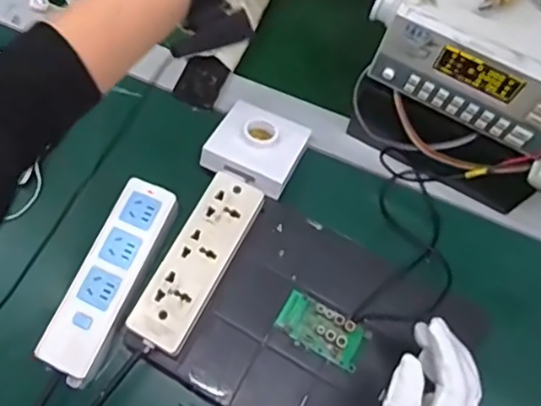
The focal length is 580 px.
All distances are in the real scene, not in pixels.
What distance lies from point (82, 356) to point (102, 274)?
0.074m

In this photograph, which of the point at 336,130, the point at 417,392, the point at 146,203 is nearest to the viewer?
the point at 417,392

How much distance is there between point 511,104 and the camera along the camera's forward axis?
0.476 metres

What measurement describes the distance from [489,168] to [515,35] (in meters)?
0.112

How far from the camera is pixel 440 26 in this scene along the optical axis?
0.449 meters

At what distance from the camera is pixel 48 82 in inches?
15.21

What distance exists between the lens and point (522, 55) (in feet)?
1.459

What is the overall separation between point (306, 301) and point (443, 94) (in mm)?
219

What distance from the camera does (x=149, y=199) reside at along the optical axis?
1.866ft

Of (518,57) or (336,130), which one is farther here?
(336,130)

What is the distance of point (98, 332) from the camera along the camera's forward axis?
0.524m

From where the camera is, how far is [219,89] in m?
0.659

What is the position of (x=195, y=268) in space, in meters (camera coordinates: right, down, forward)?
(-0.069, 0.058, 0.525)

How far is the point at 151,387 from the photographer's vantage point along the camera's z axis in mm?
542

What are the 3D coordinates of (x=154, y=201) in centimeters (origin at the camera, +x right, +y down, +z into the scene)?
(-11.7, -0.2, 56.9)

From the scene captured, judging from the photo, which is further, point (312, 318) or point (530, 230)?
point (530, 230)

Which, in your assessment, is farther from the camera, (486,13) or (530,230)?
(530,230)

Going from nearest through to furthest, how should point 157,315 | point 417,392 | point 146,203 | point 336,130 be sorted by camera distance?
point 417,392, point 157,315, point 146,203, point 336,130

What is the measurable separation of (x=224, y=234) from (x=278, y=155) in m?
0.102

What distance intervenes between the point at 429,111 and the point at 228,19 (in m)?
0.197

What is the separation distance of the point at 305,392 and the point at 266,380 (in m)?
0.036

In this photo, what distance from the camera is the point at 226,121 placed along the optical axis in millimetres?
600

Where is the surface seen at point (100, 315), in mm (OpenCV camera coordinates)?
(-158, 103, 529)
